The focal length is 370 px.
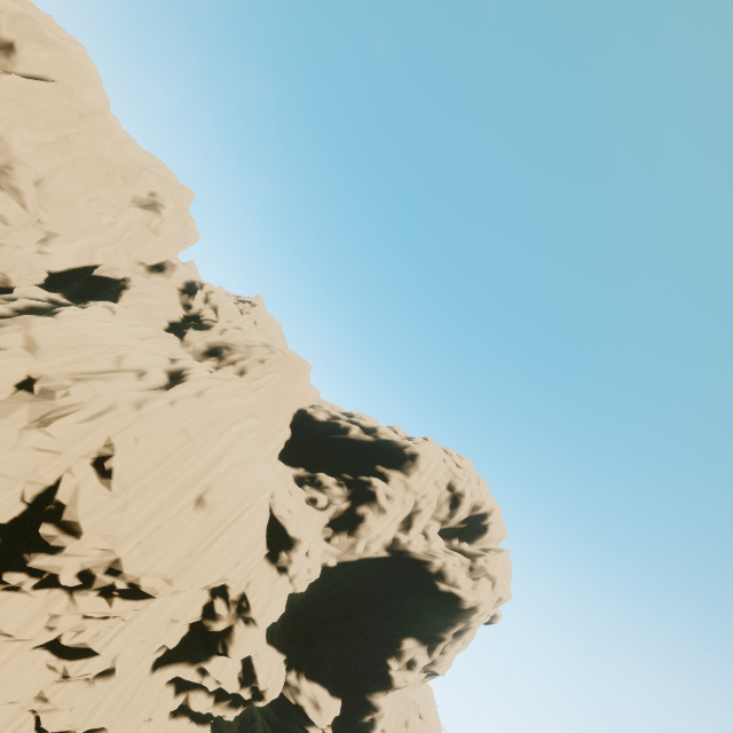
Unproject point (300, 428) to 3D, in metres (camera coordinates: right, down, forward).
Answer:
(-7.61, 7.21, 42.34)

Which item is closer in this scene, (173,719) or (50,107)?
(50,107)

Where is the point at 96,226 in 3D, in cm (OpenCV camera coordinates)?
(-2751, -1431, 3738)

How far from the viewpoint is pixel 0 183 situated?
27.2 m

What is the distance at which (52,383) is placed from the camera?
20547 mm

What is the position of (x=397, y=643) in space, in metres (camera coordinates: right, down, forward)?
(3.43, 30.12, 39.91)

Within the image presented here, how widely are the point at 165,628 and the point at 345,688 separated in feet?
90.6

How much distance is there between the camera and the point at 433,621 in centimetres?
4028

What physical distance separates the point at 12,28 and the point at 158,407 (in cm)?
2592

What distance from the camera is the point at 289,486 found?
32656mm

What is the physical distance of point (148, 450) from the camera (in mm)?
21109

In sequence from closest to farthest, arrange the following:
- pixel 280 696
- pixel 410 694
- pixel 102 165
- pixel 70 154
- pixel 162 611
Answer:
pixel 162 611
pixel 70 154
pixel 102 165
pixel 280 696
pixel 410 694

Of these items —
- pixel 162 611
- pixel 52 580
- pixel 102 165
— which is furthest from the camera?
pixel 102 165

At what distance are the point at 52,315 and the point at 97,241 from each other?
1778cm

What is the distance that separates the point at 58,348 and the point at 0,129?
15196 mm

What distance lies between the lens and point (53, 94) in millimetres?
25016

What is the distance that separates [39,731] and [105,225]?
131ft

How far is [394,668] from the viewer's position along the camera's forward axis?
40250 millimetres

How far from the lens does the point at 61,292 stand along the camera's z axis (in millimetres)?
35281

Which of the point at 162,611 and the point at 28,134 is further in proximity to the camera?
the point at 28,134

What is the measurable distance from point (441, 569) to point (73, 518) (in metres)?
32.9

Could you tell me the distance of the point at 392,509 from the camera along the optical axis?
119ft

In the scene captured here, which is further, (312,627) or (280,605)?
(312,627)
